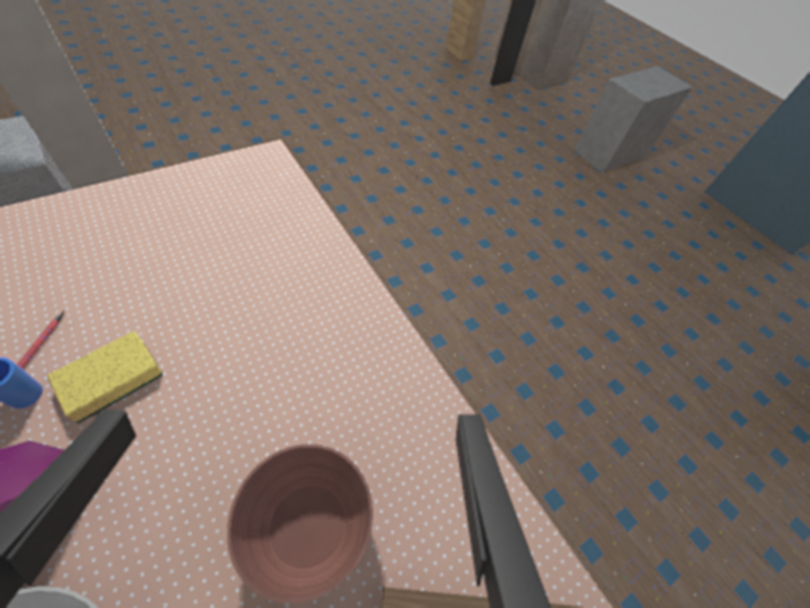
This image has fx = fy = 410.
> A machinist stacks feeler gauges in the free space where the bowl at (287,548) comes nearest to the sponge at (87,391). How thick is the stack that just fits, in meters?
0.205 m
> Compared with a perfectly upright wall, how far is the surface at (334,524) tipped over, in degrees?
90 degrees
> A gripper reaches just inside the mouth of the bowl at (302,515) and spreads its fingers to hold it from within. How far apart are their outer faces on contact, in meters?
0.133 m
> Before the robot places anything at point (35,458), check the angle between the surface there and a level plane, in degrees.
57 degrees
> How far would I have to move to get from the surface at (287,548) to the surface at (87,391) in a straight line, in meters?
0.301 m
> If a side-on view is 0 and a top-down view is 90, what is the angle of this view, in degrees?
55 degrees
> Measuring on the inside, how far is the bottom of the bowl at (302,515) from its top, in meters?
0.068 m
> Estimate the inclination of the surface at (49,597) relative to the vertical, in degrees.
32 degrees
